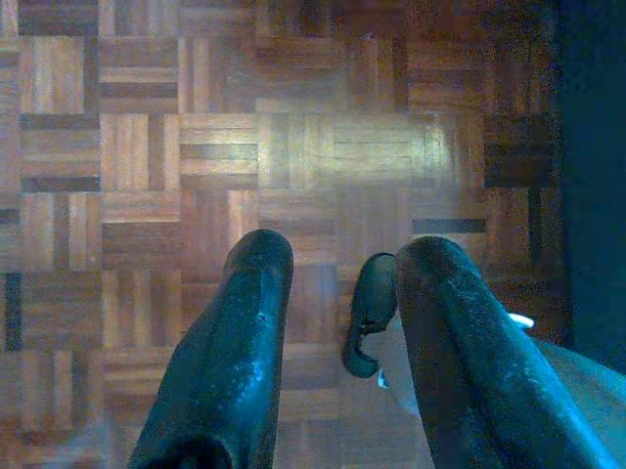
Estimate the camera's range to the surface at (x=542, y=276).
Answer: approximately 25 in
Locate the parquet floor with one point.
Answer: (x=294, y=147)
